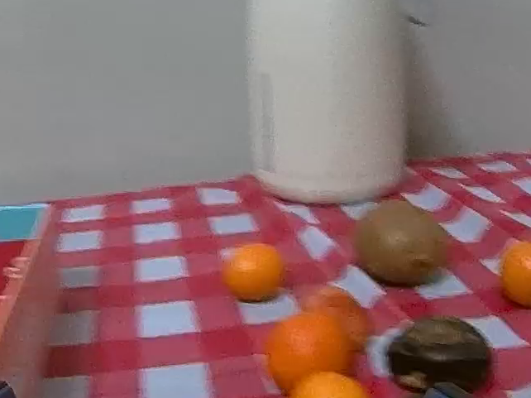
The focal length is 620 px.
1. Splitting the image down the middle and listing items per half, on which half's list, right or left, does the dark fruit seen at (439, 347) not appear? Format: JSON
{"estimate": "left"}
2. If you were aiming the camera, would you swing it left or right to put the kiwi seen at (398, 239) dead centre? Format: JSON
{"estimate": "right"}
